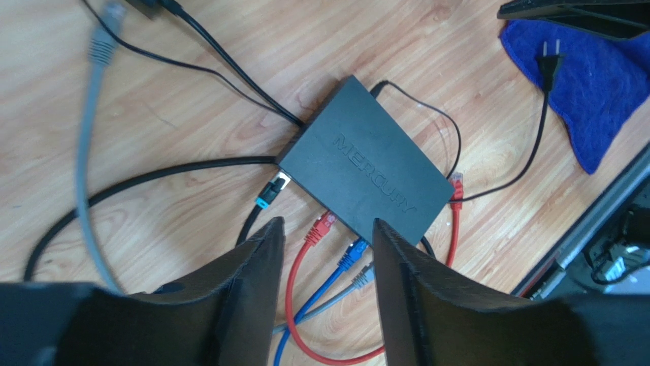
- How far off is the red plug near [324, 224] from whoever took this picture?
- Approx. 29.3 centimetres
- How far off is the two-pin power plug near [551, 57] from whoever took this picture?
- Approx. 38.8 centimetres
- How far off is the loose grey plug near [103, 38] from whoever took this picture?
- Approx. 22.4 centimetres
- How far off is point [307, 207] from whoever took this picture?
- Approx. 31.1 centimetres
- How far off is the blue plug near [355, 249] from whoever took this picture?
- Approx. 31.0 centimetres
